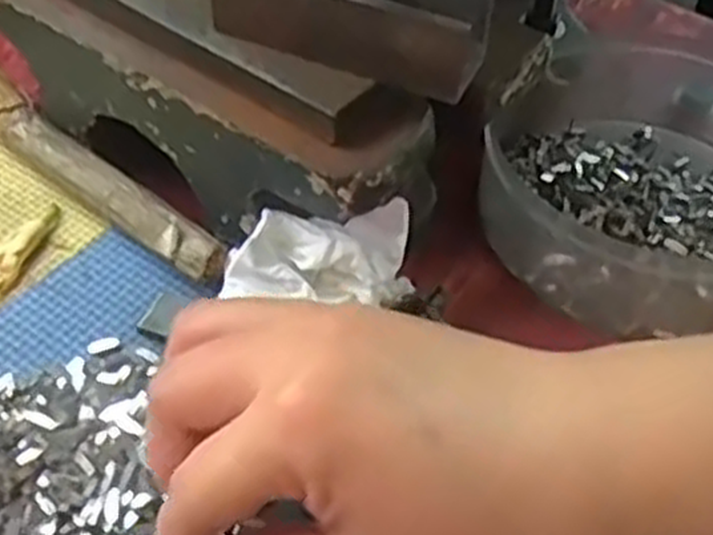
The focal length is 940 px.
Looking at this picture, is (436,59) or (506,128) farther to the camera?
(506,128)

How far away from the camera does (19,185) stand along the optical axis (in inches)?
15.11

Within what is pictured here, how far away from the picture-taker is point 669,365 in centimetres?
25.1

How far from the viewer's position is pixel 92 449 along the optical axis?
28.7 cm

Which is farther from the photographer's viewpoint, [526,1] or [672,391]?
[526,1]

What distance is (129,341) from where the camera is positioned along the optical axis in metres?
0.33

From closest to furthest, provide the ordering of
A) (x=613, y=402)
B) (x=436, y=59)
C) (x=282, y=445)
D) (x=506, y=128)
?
1. (x=282, y=445)
2. (x=613, y=402)
3. (x=436, y=59)
4. (x=506, y=128)

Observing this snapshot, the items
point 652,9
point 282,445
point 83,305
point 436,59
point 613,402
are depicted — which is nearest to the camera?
point 282,445

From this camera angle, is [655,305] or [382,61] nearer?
[382,61]

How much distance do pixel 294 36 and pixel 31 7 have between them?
0.373 feet

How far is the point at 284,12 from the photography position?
1.016ft

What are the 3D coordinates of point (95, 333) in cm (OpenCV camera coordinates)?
(-9.2, 2.3, 33.2)

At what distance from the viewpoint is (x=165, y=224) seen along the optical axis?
1.133ft

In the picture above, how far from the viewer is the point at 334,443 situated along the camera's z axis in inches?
8.37

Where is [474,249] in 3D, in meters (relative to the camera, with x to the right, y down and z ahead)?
(0.048, -0.007, 0.380)

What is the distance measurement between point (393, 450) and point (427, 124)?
0.475 feet

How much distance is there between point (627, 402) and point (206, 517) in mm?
109

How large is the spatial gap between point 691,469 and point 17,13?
290mm

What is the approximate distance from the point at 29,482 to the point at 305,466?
113mm

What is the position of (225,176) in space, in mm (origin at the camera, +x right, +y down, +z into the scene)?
(-47, -33, 339)

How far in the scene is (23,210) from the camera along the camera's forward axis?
1.223ft

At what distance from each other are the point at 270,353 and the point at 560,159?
0.730 feet

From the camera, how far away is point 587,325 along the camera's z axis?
0.35 meters
